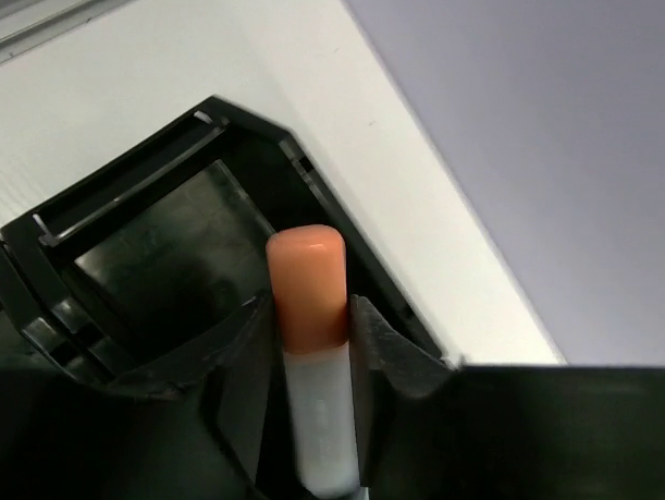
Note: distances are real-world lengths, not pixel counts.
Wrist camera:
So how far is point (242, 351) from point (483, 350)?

Approx. 292 millimetres

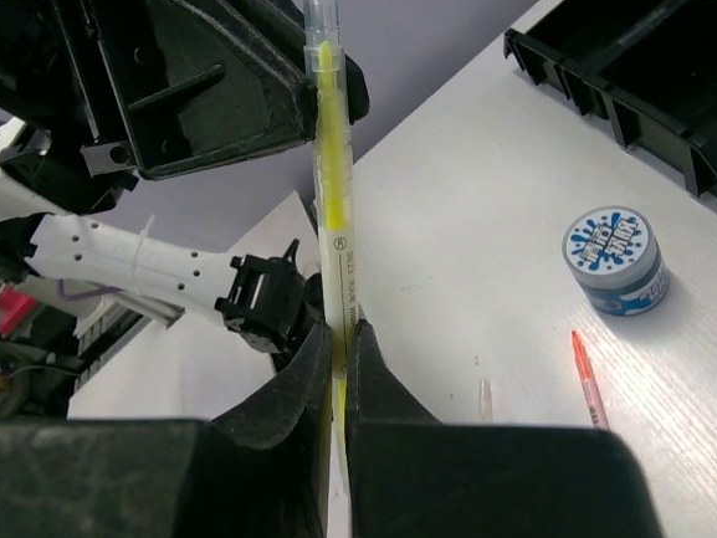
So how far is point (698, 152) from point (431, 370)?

Approx. 289 millimetres

